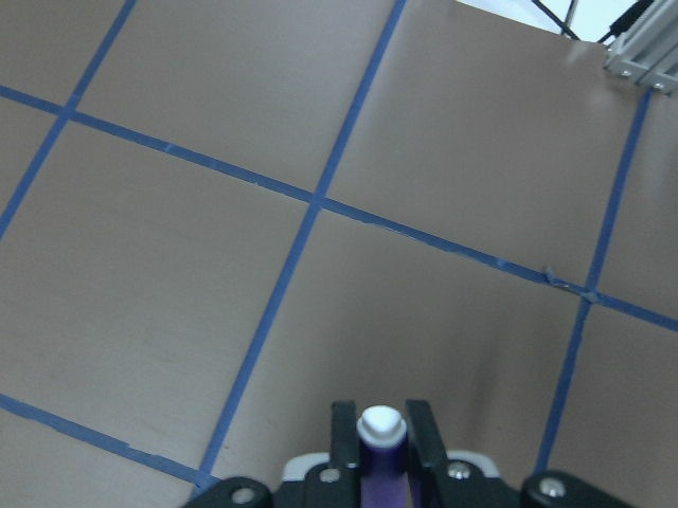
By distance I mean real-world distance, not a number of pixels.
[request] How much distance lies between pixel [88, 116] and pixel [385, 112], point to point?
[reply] Just about 10.5 inches.
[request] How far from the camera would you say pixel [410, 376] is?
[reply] 15.6 inches, roughly.
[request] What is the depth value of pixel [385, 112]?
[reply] 17.7 inches.
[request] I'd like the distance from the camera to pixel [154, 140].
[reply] 17.2 inches from the camera.
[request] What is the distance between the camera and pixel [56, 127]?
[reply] 17.2 inches from the camera.
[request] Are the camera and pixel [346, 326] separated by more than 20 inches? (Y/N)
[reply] N
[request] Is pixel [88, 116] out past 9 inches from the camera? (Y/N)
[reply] Y
